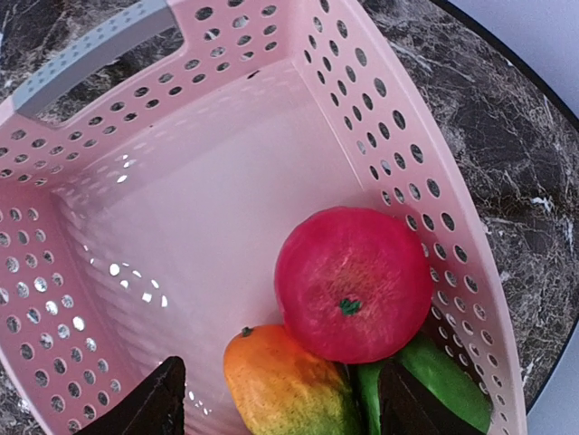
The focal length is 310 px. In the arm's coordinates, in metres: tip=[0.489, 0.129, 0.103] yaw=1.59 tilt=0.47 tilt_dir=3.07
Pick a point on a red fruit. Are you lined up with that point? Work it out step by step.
Red fruit: pixel (355, 285)
Where the gripper would land: (277, 326)
Offset right in the image ≈ 0.029 m
Offset up in the image ≈ 0.026 m
Image right, in the arm's axes = (cos(yaw), sin(yaw)) = (cos(1.59), sin(1.59)) = (-0.019, 1.000)
Image up, in the arm's axes = (-sin(yaw), cos(yaw)) = (-1.000, -0.019)
Move = offset right × image right + offset up × image up = 0.029 × (-0.019, 1.000) + 0.026 × (-1.000, -0.019) = (-0.027, 0.029) m
Target = tip + move = (0.489, 0.129) + (-0.027, 0.029) = (0.462, 0.158) m
Length of the move = √((-0.027)² + 0.029²) = 0.040 m
Lined up (within 0.02 m)? 0.040 ≥ 0.02, so no
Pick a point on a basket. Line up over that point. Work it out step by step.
Basket: pixel (151, 207)
Where the gripper would land: (277, 326)
Offset right in the image ≈ -0.074 m
Offset up in the image ≈ 0.060 m
Image right, in the arm's axes = (cos(yaw), sin(yaw)) = (cos(1.59), sin(1.59)) = (-0.019, 1.000)
Image up, in the arm's axes = (-sin(yaw), cos(yaw)) = (-1.000, -0.019)
Move = offset right × image right + offset up × image up = -0.074 × (-0.019, 1.000) + 0.060 × (-1.000, -0.019) = (-0.059, -0.075) m
Target = tip + move = (0.489, 0.129) + (-0.059, -0.075) = (0.430, 0.054) m
Length of the move = √((-0.059)² + (-0.075)²) = 0.095 m
Lined up already (within 0.02 m)? 0.095 ≥ 0.02, so no
